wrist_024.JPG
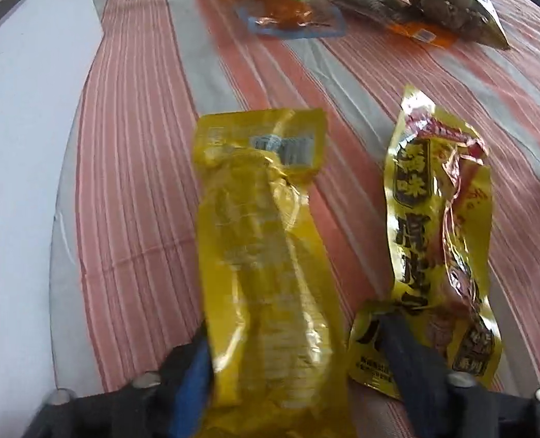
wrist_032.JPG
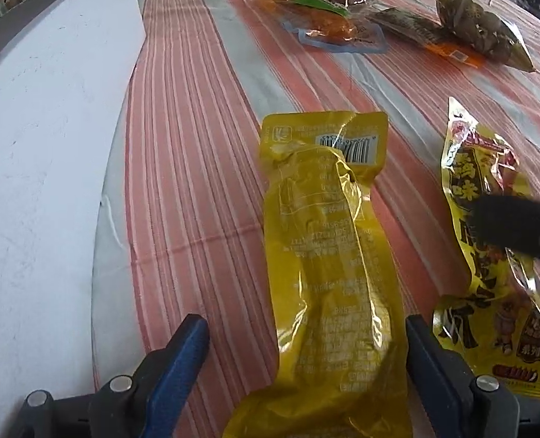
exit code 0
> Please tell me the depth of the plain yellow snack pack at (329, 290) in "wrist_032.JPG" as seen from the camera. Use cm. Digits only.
10.4
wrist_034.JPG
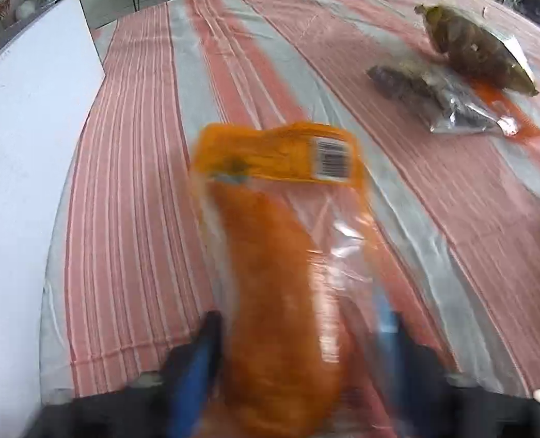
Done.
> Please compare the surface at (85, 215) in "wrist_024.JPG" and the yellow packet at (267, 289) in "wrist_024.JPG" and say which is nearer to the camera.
yellow packet at (267, 289) in "wrist_024.JPG"
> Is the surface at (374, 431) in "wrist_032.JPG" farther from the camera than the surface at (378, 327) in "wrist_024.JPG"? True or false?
False.
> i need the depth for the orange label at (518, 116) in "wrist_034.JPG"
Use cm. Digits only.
19.5
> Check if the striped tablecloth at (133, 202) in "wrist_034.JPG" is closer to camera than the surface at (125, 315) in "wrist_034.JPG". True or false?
False.
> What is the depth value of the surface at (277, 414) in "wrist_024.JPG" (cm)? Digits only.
8.5
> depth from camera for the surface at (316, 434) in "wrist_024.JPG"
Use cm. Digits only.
8.6
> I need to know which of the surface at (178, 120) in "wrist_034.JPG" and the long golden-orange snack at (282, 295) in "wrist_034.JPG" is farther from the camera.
surface at (178, 120) in "wrist_034.JPG"
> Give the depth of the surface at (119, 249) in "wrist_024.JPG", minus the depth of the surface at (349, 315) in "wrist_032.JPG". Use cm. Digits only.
4.7
